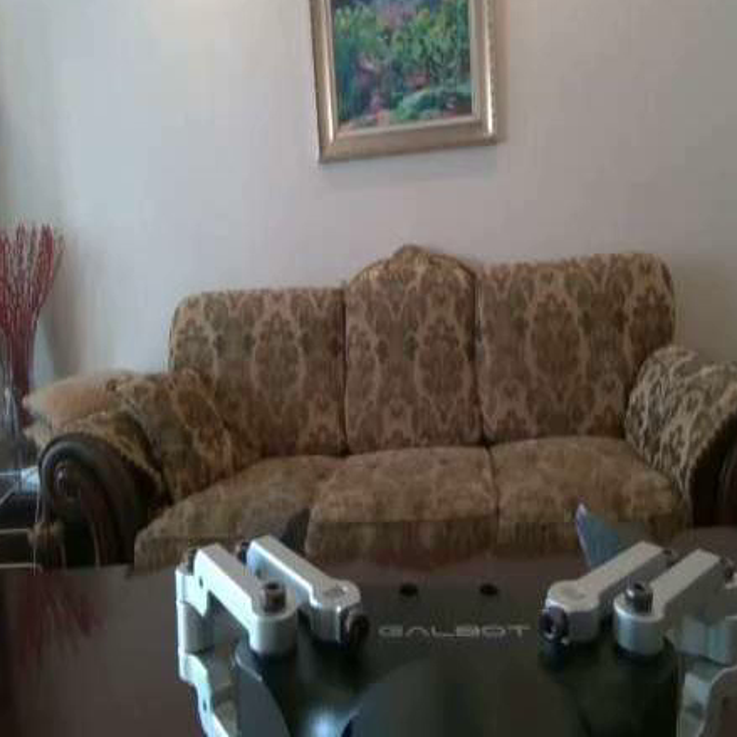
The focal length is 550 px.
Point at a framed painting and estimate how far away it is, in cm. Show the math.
Position in the image: (400, 14)
Opposite edges: (315, 54), (492, 43)
Apparent size = sqrt((492 - 315)^2 + (54 - 43)^2) = 177 px
True size ≈ 77.5 cm
Distance from the camera = focal length * true size / apparent size = 550 * 77.5 / 177 = 240.8 cm
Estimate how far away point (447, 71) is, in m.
2.378
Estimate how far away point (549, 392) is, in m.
2.061
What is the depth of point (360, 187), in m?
2.453
